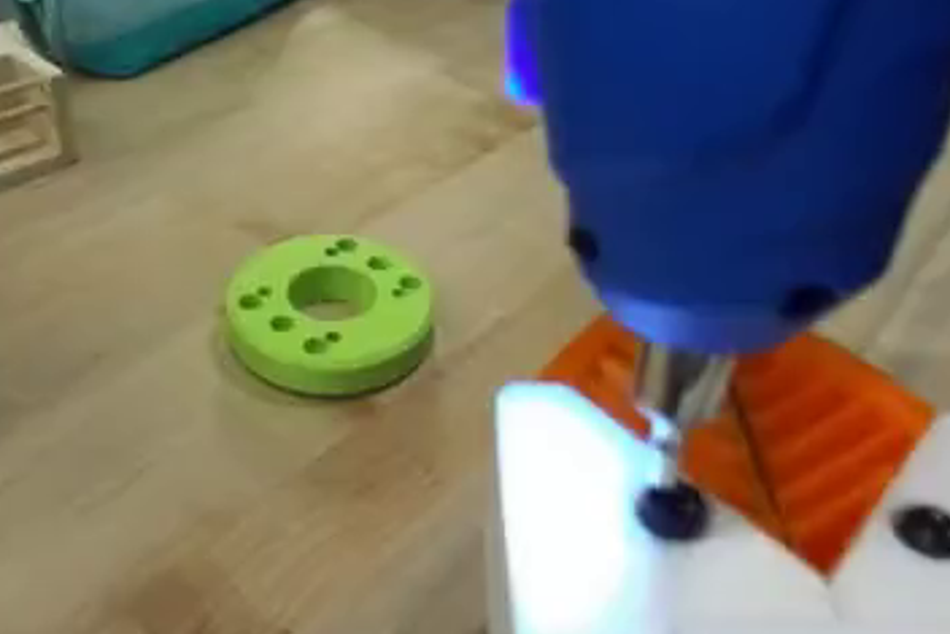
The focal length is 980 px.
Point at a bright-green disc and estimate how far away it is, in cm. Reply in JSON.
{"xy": [327, 306], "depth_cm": 43.5}
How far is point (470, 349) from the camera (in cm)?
42.6
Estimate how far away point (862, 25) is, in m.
0.082
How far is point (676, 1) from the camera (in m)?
0.086
